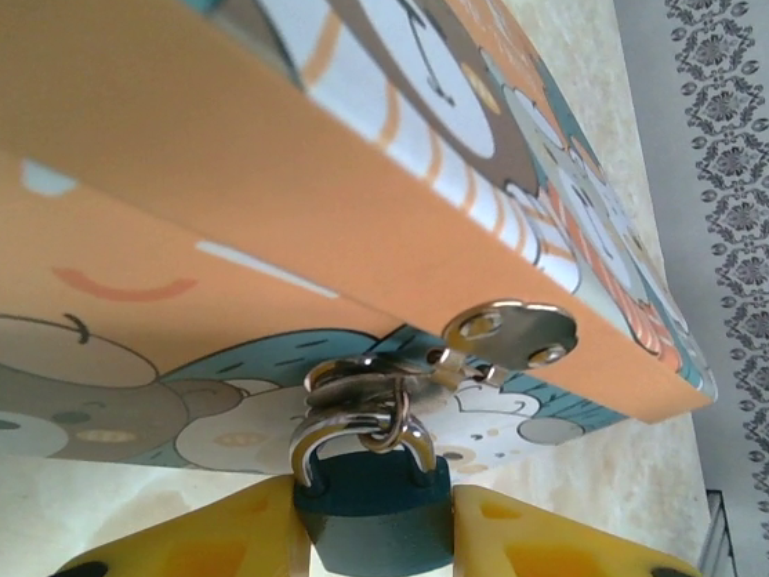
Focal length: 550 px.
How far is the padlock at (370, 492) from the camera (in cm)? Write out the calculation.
True size ~ 2.4 cm
Endpoints: (294, 498), (449, 486)
Size in the image = sqrt((449 - 294)**2 + (498 - 486)**2) = 155 px
Depth = focal length * true size / size in the image = 550 * 2.4 / 155 = 8.5 cm
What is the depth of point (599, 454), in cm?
35.9
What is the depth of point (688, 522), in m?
0.51
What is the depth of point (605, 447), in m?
0.37
